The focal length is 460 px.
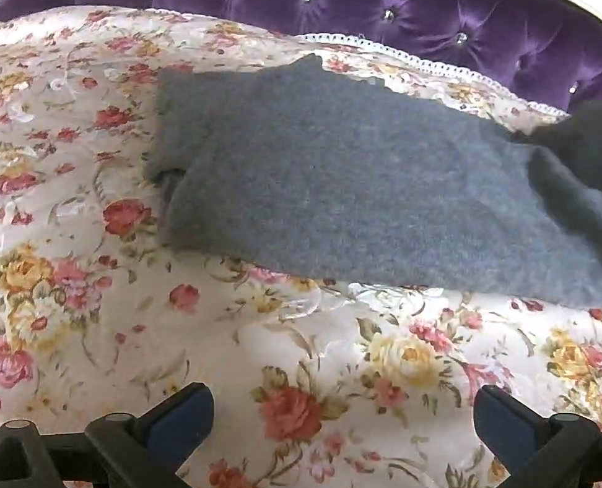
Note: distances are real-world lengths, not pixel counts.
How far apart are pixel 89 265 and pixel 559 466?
17.9 centimetres

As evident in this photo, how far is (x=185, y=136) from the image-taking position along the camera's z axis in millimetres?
234

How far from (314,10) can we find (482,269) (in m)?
0.415

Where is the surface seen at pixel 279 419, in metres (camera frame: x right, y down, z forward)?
(-0.008, 0.058, 0.145)

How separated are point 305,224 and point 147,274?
2.85 inches

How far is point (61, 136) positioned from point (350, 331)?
198 millimetres

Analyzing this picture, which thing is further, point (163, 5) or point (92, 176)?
point (163, 5)

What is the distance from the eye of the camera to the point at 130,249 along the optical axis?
191mm

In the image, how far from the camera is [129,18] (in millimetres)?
381

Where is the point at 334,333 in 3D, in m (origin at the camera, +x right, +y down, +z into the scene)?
(0.013, 0.034, 0.176)

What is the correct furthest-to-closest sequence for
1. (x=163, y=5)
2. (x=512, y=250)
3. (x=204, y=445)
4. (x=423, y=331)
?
(x=163, y=5) → (x=512, y=250) → (x=423, y=331) → (x=204, y=445)

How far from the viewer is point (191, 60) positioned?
0.364 m

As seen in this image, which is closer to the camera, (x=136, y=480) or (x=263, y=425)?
(x=136, y=480)

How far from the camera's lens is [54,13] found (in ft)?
1.252

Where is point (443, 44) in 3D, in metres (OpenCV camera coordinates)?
(0.167, -0.247, 0.506)

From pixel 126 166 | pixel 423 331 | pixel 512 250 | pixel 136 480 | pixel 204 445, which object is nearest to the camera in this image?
pixel 136 480

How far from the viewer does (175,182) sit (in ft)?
0.706

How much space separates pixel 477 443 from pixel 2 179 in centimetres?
24.9

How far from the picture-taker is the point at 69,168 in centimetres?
22.0

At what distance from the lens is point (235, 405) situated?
5.73 inches

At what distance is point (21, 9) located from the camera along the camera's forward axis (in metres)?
0.412

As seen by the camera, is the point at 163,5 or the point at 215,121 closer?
the point at 215,121

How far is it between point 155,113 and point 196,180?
0.101 metres
